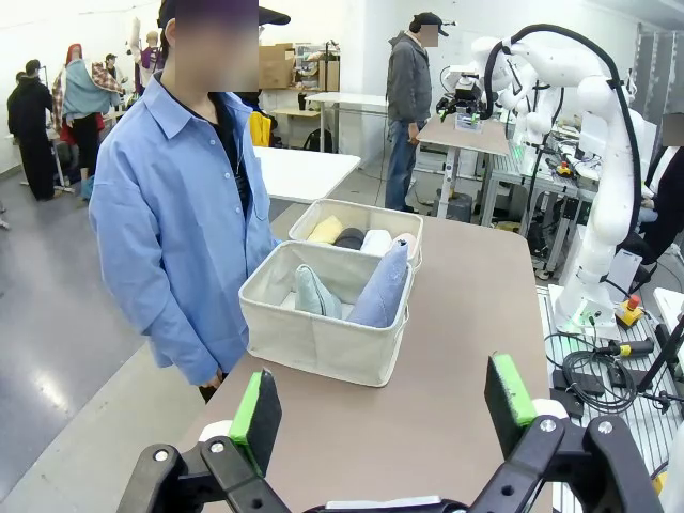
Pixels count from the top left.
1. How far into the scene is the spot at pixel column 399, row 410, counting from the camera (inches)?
That's 24.7 inches.
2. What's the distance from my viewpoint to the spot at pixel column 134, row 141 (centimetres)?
Depth: 61.4 centimetres.
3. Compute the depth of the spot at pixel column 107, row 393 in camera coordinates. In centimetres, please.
About 158.3 centimetres from the camera.
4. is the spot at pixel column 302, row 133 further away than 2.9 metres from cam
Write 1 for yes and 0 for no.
1
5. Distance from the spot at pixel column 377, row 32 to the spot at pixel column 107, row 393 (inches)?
160.8 inches or so.
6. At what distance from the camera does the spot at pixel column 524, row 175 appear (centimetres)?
Approximately 244.8 centimetres.
